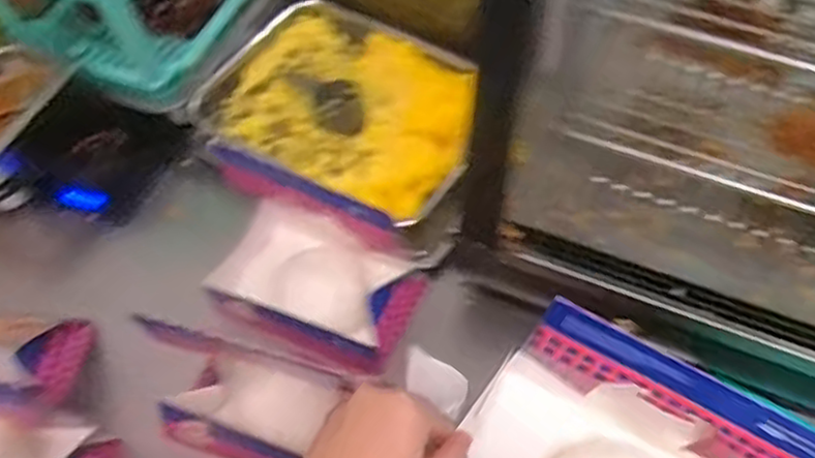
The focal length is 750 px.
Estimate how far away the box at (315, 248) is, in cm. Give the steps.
Endpoints: (223, 174), (426, 276)
Real span ≈ 20.8 cm
Span in pixels = √((426 − 223)² + (276 − 174)²) = 227 px
Distance = focal length × real span ÷ span in pixels = 750 × 20.8 ÷ 227 = 68.7 cm
